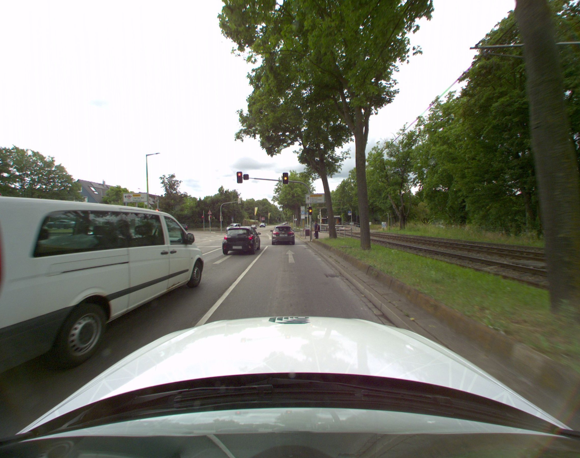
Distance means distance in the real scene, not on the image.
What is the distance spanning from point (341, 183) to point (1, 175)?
2449 inches

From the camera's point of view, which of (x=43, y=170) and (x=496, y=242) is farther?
(x=43, y=170)

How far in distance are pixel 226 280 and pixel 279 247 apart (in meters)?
10.0

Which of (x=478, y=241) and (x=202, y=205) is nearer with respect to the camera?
(x=478, y=241)

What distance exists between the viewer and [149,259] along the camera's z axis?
4064 millimetres

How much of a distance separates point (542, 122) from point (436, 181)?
94.7 ft

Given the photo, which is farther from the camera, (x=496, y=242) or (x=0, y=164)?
(x=0, y=164)

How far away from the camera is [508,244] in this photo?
13615 mm

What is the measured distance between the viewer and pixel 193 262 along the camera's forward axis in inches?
236

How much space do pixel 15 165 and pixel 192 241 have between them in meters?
46.9

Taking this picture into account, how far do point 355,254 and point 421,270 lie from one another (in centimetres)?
320

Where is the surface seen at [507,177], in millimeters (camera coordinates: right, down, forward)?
(12914, -3049, 14869)

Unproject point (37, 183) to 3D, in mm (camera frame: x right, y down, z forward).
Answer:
(-38083, -6718, 36192)

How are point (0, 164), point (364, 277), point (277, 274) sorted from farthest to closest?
point (0, 164), point (277, 274), point (364, 277)

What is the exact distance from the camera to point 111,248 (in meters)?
3.21

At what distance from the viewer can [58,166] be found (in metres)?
37.0

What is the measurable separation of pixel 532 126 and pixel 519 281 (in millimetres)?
5048

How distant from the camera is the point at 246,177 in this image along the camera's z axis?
2259 centimetres

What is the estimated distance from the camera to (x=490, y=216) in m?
23.8

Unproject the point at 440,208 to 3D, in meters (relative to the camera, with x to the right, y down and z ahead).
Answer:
(19.16, -2.55, 31.78)

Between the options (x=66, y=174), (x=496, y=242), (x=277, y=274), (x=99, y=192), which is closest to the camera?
(x=277, y=274)

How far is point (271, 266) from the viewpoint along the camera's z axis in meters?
8.96

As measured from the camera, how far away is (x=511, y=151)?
1516 centimetres
